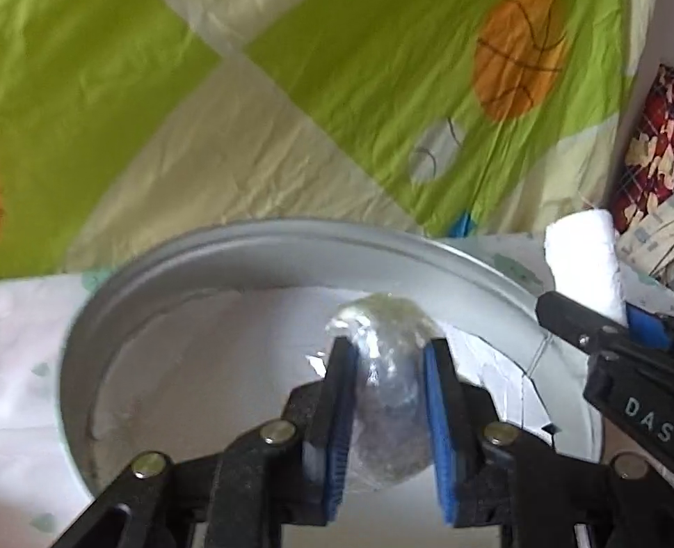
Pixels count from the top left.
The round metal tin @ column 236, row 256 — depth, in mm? 300 millimetres from the camera.
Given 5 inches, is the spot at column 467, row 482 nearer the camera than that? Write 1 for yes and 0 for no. 1
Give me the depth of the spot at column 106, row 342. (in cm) The depth is 21.3 centimetres.
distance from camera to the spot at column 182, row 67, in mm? Roughly 256 millimetres.
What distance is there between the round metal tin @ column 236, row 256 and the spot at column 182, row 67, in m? About 0.140 metres, straight-line.
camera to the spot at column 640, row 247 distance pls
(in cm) I'd say 56.7 centimetres.
